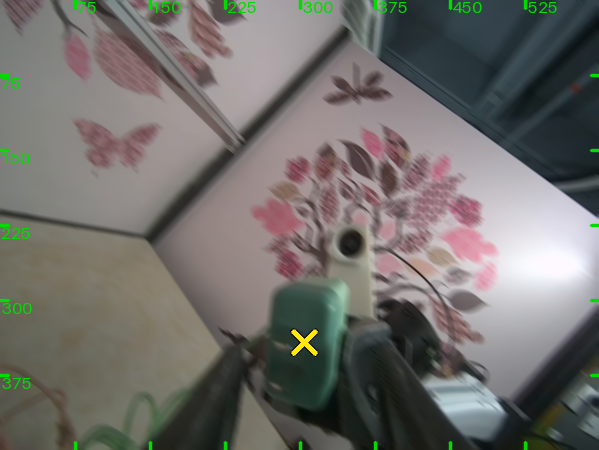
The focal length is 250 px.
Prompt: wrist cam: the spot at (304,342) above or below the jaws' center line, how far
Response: up 0.3 cm

